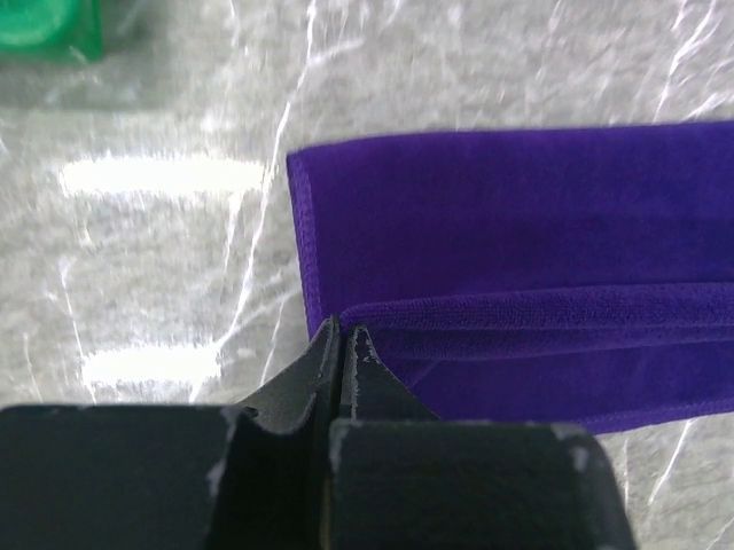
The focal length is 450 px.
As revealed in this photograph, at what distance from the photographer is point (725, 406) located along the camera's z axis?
271mm

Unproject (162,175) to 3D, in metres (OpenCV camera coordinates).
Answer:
(-0.094, -0.047, 0.206)

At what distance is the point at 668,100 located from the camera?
0.25m

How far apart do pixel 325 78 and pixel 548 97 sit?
0.386 ft

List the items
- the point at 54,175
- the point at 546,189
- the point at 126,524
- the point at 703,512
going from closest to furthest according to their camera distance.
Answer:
the point at 126,524 < the point at 54,175 < the point at 546,189 < the point at 703,512

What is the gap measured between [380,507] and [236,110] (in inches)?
8.28

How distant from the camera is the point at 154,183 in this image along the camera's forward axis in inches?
8.10

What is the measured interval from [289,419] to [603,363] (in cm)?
23.5

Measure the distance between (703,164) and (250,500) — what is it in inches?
11.87

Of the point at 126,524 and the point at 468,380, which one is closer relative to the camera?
the point at 126,524

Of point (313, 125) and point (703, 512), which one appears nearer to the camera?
point (313, 125)

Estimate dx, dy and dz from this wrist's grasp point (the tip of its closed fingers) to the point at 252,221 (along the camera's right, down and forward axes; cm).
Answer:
(-4.8, -4.5, 6.6)

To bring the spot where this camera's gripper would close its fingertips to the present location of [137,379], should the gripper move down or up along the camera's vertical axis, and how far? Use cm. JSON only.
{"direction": "down", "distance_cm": 3.2}

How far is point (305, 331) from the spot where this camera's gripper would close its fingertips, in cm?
8.2

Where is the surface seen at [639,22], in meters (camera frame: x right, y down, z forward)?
(0.148, -0.138, 0.239)

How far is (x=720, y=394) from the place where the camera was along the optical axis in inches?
10.63

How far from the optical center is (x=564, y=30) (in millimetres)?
232

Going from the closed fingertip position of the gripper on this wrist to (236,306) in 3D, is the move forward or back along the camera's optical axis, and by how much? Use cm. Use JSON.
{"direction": "forward", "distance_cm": 7.0}

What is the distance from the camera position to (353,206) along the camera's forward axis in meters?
0.22

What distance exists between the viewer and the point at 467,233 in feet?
0.75

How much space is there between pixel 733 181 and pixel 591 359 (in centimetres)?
13.2

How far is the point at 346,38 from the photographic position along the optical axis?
0.21 m

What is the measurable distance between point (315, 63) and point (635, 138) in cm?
17.5

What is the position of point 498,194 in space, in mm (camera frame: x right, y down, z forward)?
(69, -43, 231)

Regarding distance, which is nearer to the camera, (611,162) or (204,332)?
(204,332)

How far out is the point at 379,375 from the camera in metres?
0.10

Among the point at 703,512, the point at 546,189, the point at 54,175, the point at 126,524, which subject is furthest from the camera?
the point at 703,512
